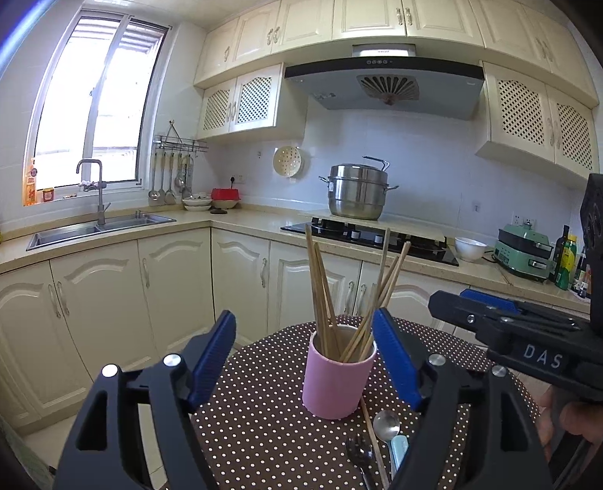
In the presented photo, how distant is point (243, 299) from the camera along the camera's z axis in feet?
3.679

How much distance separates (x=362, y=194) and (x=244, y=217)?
66.1 centimetres

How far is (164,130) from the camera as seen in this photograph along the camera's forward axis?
1.226 m

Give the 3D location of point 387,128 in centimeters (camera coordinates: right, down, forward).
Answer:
(46.2, -63.3, 109.5)

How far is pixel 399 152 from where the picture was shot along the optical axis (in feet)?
3.579

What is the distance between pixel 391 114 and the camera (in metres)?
1.067

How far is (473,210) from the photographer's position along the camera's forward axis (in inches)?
37.41

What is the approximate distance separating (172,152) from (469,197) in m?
1.814

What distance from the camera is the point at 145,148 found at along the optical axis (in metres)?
1.181

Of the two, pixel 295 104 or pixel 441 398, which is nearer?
pixel 441 398

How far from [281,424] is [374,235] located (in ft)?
2.641

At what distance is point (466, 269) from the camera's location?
661mm

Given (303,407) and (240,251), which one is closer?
(303,407)

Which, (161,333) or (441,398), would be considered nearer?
(441,398)

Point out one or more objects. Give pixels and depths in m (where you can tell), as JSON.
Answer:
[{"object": "steel pot", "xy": [356, 192], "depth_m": 0.929}, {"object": "sink", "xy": [97, 229]}, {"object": "white bowl", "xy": [470, 248], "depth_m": 0.733}, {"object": "black hob", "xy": [369, 236], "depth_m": 0.923}, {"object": "pink cup", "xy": [333, 382], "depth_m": 0.227}]

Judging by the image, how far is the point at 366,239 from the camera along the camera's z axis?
90.5cm

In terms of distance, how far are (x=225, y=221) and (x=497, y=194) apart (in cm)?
140.9

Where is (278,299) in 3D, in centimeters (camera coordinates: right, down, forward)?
(-9.9, 24.0, 100.5)
